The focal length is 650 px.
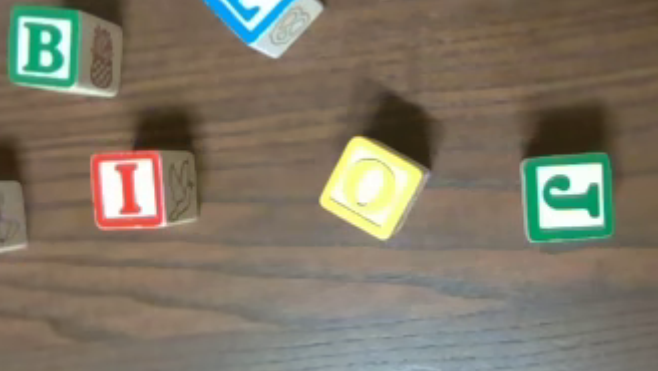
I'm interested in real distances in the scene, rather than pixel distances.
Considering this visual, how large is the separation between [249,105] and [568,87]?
0.131 metres

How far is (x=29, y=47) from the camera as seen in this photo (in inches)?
10.73

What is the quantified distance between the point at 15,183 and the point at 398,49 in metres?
0.179

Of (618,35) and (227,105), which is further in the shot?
(227,105)

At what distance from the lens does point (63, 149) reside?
12.03 inches

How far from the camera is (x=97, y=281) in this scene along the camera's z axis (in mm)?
304

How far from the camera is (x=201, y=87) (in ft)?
0.946

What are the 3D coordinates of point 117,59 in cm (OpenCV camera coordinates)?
(-8.8, -5.3, 29.2)

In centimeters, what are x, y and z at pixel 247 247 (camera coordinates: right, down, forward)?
(-3.4, 2.7, 28.5)

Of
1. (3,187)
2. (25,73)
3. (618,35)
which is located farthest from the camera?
(3,187)

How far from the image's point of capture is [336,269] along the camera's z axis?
10.86 inches

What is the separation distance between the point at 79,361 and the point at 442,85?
20.6cm

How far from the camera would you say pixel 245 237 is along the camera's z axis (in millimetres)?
285

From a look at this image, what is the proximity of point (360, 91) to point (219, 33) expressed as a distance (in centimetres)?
6.5

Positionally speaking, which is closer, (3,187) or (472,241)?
(472,241)

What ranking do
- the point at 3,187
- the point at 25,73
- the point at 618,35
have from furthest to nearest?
the point at 3,187 → the point at 25,73 → the point at 618,35

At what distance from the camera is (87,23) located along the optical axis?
27.1 centimetres

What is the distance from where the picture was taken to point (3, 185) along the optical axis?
0.980 feet

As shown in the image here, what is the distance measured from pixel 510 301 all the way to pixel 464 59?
0.328 feet

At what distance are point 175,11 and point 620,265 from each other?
0.698ft

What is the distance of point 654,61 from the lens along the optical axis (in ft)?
0.796

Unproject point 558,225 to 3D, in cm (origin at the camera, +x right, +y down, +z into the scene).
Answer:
(8.2, 1.4, 22.4)
